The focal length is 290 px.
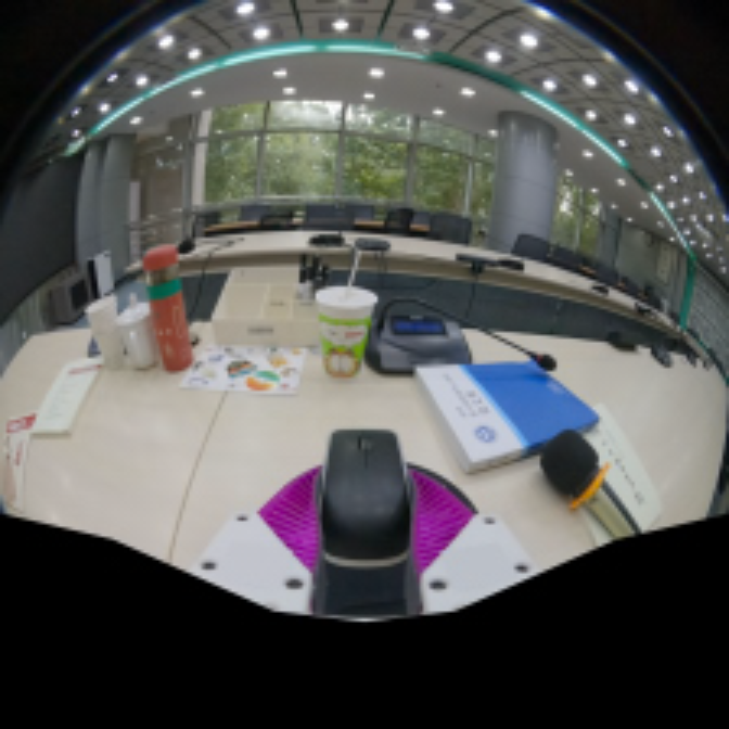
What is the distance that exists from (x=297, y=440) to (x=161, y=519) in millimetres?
206

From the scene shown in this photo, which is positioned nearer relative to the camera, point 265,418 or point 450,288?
point 265,418

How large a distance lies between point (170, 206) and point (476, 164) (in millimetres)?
5879

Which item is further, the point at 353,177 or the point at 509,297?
the point at 353,177

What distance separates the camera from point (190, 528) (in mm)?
214

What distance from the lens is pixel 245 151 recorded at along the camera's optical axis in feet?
11.844

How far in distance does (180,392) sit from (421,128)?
5765 mm

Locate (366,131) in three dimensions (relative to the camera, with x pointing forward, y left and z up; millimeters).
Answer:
(3800, -20, 4128)

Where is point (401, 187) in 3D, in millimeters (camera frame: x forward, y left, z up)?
(4503, -681, 3252)

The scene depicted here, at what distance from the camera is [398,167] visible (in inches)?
168.44

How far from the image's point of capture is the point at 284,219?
2397mm

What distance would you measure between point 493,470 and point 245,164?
216.83 inches

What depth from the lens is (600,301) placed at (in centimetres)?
175.0

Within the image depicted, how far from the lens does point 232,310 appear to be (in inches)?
21.10

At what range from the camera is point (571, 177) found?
13.058 ft

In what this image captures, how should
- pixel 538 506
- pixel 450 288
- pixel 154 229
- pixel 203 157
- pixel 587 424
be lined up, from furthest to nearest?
1. pixel 154 229
2. pixel 203 157
3. pixel 450 288
4. pixel 587 424
5. pixel 538 506

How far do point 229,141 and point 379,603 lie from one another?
228.85 inches

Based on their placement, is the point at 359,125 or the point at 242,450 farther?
the point at 359,125

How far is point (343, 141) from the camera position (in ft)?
12.613

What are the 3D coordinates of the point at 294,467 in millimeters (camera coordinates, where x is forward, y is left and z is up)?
(310, 82, -120)

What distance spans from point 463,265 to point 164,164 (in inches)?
214.23

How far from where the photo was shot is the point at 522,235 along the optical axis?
2.846 m

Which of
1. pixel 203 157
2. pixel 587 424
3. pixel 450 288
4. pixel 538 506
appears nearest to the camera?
pixel 538 506
